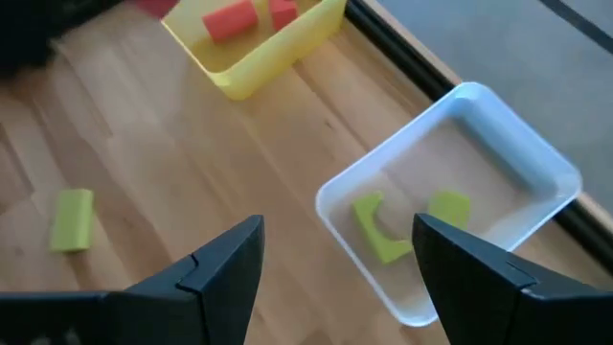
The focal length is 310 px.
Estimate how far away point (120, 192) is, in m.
0.33
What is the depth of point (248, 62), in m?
0.31
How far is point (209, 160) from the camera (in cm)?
33.9
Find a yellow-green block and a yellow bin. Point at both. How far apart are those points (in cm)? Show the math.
Yellow-green block: pixel (71, 231), depth ≈ 30.5 cm
Yellow bin: pixel (241, 62), depth ≈ 30.5 cm
Offset across the image ≈ 23.8 cm
Depth offset = 30.5 - 30.5 = 0.0 cm
Total distance = √(offset across the image² + depth offset²) = √(23.8² + 0.0²) = 23.8 cm
